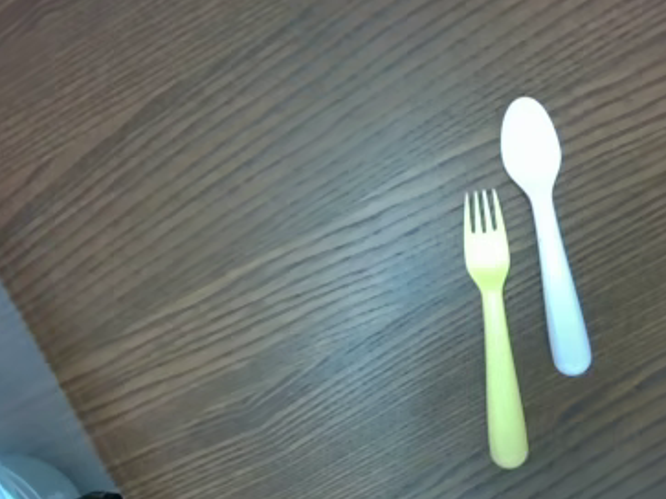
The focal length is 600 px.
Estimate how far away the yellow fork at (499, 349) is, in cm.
35.6
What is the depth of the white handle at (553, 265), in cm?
34.6
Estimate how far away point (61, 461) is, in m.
0.338
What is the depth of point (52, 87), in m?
0.375
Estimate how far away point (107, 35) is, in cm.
37.2
